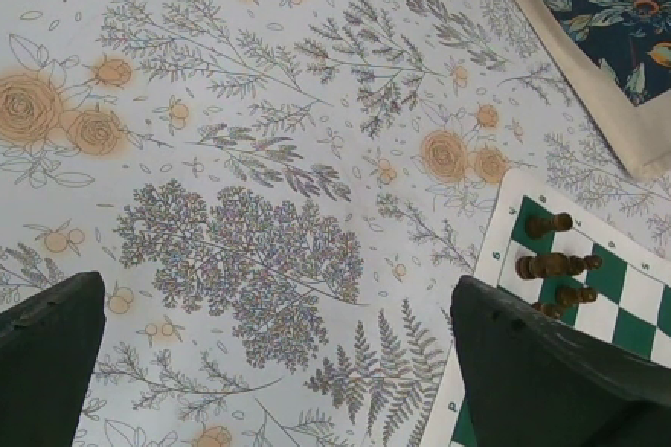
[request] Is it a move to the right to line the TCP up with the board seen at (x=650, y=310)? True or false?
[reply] true
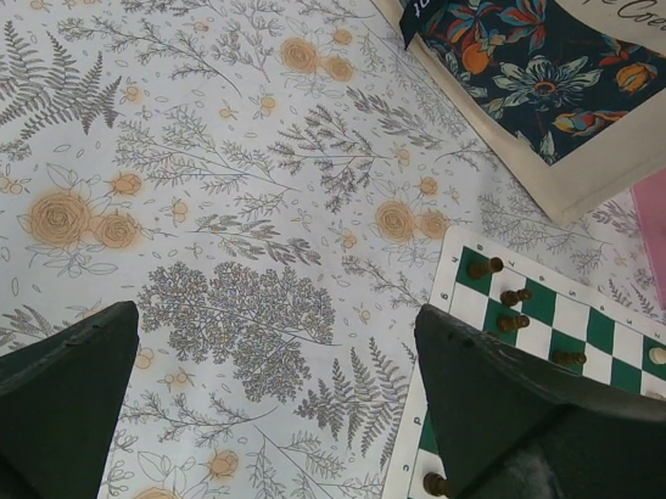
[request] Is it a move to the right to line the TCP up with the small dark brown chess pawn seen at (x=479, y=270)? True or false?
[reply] true
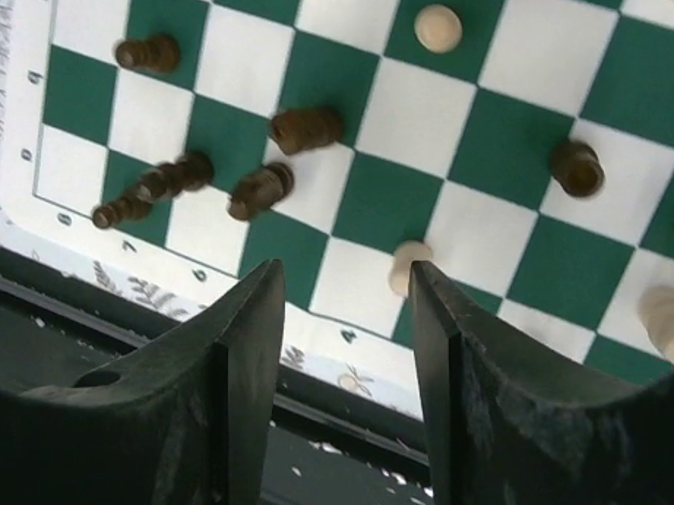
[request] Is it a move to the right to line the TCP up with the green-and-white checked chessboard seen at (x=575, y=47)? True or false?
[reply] true
